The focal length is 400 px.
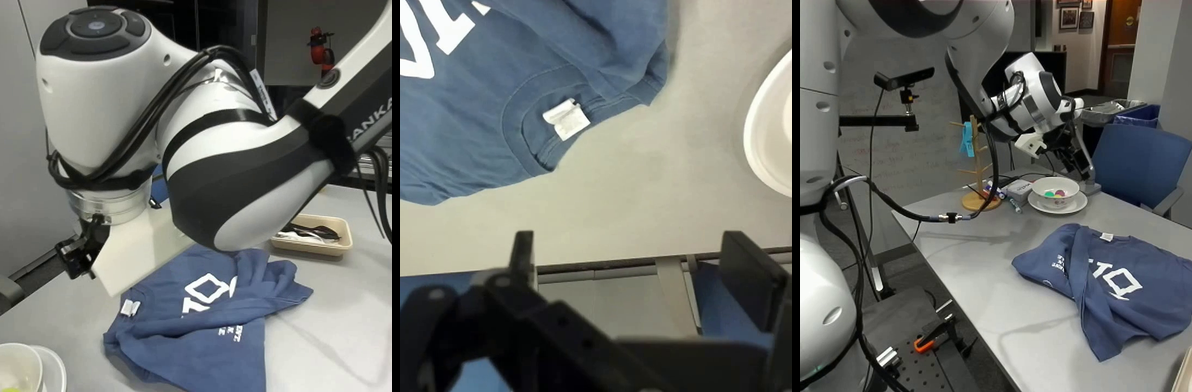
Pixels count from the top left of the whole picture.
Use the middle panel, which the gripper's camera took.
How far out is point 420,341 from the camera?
88 mm

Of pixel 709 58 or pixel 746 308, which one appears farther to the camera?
pixel 709 58

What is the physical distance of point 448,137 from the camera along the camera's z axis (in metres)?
0.411

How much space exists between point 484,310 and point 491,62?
286mm

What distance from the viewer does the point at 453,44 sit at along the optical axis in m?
0.335

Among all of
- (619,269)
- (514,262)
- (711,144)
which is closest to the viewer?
(514,262)

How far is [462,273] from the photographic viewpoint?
0.667 m

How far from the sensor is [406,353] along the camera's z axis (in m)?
0.085

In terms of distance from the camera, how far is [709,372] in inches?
3.51

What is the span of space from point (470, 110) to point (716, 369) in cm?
35.4

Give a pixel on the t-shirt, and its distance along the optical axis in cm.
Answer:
[433,119], 39.4 cm

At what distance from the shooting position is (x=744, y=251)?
0.149 m

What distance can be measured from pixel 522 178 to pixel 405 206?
0.187 meters

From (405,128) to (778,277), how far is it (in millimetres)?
385

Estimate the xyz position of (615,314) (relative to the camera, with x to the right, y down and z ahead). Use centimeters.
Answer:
(7.7, 49.1, 168.3)

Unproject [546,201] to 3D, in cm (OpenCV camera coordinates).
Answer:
(-6.2, 0.7, 49.7)

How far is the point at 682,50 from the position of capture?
1.149 ft
